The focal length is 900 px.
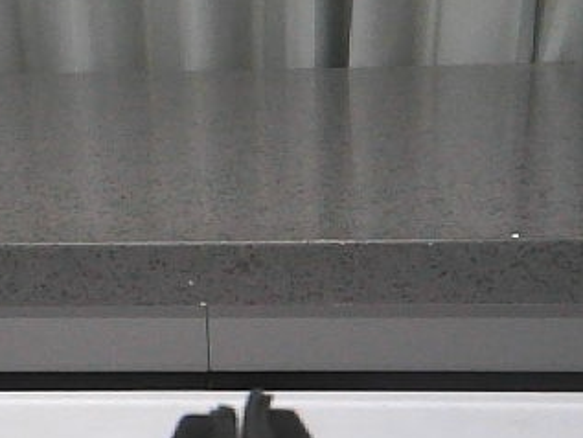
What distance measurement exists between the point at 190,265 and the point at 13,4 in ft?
2.42

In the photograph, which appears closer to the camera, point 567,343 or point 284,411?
point 284,411

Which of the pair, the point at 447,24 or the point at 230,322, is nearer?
the point at 230,322

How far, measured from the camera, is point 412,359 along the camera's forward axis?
548 millimetres

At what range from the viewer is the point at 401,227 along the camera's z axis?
0.54 meters

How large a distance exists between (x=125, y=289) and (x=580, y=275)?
0.850 feet

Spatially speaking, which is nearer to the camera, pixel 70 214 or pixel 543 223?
pixel 543 223

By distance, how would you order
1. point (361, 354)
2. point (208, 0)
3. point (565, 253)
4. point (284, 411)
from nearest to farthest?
point (284, 411) < point (565, 253) < point (361, 354) < point (208, 0)

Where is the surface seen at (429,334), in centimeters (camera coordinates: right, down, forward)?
(8.2, 6.8, 53.8)

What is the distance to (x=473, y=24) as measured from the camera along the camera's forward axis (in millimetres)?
1094

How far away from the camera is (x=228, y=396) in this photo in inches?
21.32

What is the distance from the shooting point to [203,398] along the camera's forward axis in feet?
1.78

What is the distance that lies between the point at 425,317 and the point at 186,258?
144mm

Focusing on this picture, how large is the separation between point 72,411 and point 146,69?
0.69 meters

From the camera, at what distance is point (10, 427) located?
0.51 meters

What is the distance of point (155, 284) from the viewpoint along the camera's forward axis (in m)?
0.53

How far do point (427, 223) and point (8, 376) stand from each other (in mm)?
279

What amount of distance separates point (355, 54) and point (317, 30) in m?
0.06

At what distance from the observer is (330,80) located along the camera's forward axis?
40.62 inches

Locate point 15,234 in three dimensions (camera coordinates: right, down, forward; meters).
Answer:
(-0.167, 0.009, 0.536)

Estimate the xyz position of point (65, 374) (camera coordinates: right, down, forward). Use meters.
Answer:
(-0.143, 0.099, 0.561)

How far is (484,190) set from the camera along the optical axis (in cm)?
60.5

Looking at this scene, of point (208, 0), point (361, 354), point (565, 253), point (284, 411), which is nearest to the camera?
point (284, 411)
